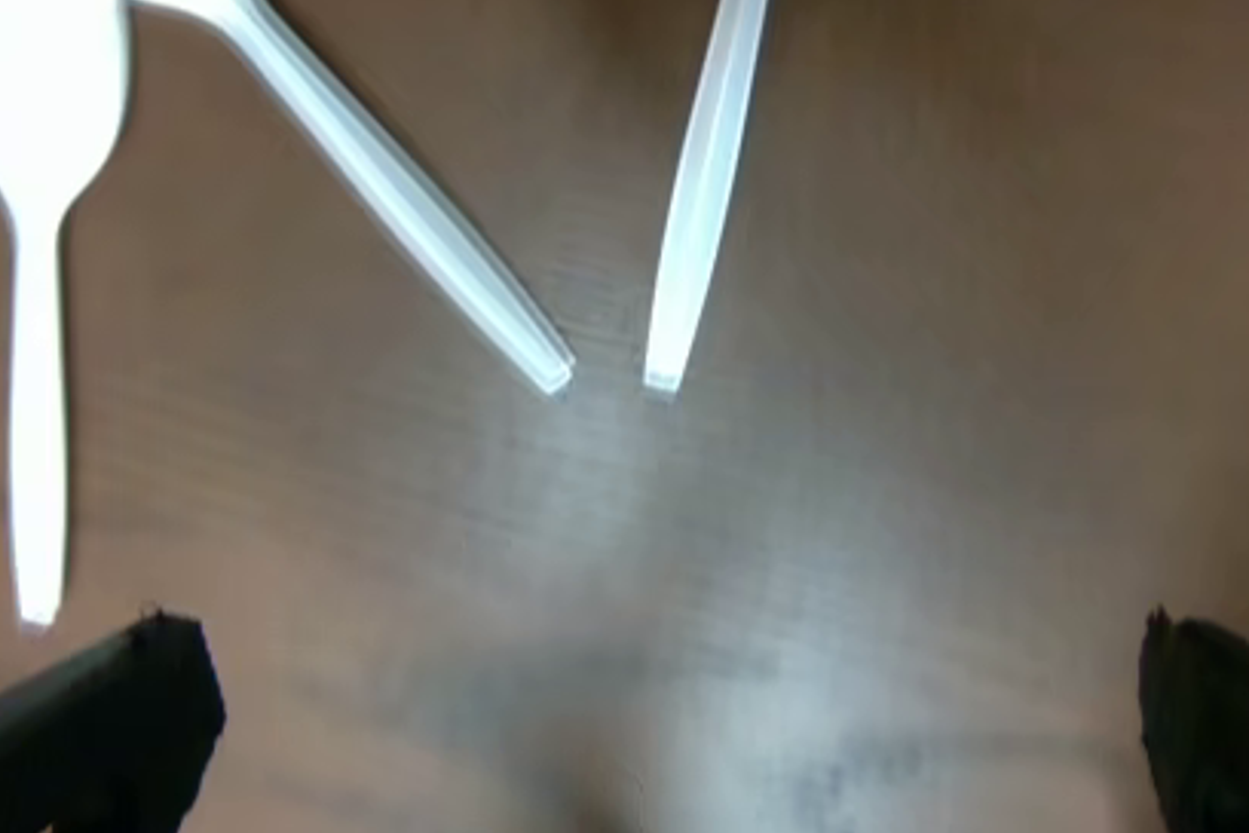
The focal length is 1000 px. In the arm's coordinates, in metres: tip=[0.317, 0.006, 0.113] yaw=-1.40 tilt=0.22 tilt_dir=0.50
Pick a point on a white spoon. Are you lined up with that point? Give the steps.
White spoon: pixel (41, 29)
Spot straight below the gripper: (705, 338)
Offset right in the picture ~ -0.140 m
Offset up in the picture ~ 0.063 m
Picture right, in the arm's axes = (cos(yaw), sin(yaw)) = (cos(-1.40), sin(-1.40)) = (0.170, -0.985)
Picture up, in the arm's axes = (-sin(yaw), cos(yaw)) = (0.985, 0.170)
Move = offset right * picture right + offset up * picture up = -0.140 * (0.170, -0.985) + 0.063 * (0.985, 0.170) = (0.038, 0.149) m
Target = tip + move = (0.317, 0.006) + (0.038, 0.149) = (0.355, 0.155) m
Length of the move = sqrt(0.038**2 + 0.149**2) = 0.154 m
Lined up (within 0.02 m)? 0.154 >= 0.02, so no
